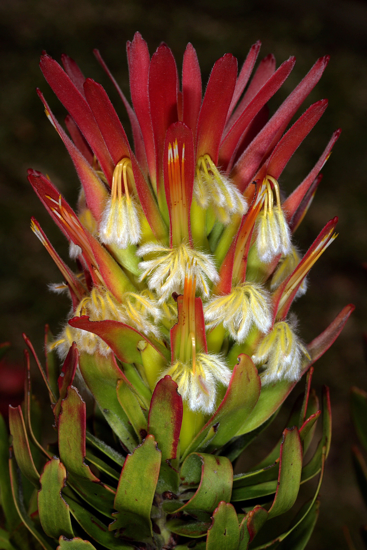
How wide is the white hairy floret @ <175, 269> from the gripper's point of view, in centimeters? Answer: 2.0 cm
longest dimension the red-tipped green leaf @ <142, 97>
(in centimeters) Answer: 4.1 cm
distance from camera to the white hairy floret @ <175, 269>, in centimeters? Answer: 15.5 cm
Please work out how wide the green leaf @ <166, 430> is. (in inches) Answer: 0.3 in
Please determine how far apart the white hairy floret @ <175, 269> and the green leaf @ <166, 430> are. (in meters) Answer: 0.039 m
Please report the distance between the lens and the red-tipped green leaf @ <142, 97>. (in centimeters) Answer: 16.6 cm
